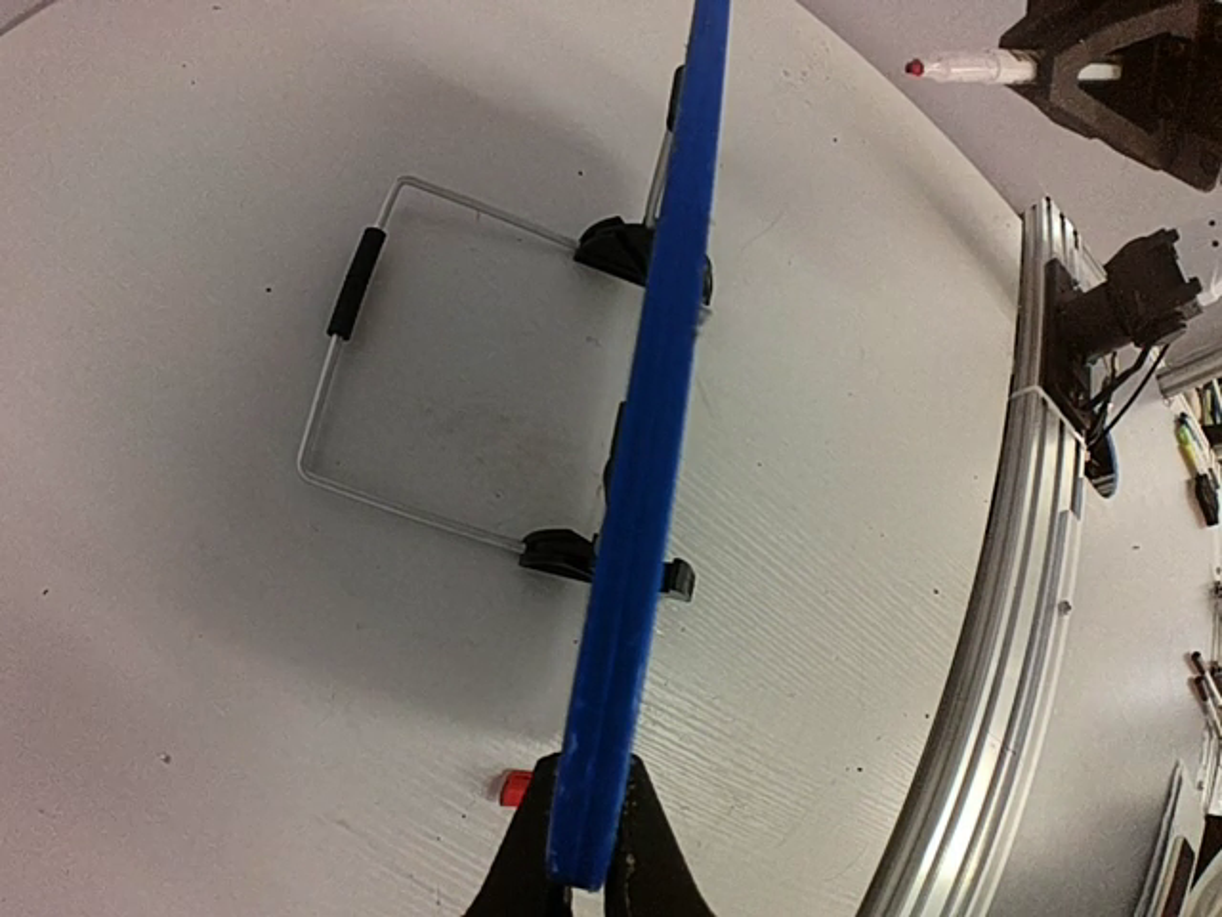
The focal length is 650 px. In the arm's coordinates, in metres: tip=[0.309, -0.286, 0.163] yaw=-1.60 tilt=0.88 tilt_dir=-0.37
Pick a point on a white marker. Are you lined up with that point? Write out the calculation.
White marker: at (1007, 67)
Going straight down, the gripper lands at: (440, 719)
Gap right in the picture: about 0.093 m
Gap up in the picture: about 0.153 m
Picture right, in the arm's axes = (cos(yaw), sin(yaw)) = (cos(-1.60), sin(-1.60)) = (-0.029, -1.000)
Picture up, in the arm's axes = (-sin(yaw), cos(yaw)) = (1.000, -0.029)
Move = gap right * picture right + gap up * picture up = 0.093 * (-0.029, -1.000) + 0.153 * (1.000, -0.029) = (0.150, -0.097) m
Goal = tip + move = (0.309, -0.286) + (0.150, -0.097) = (0.459, -0.383) m
Distance to move = sqrt(0.150^2 + (-0.097)^2) = 0.179 m
Lined up (within 0.02 m)? 0.179 >= 0.02, so no
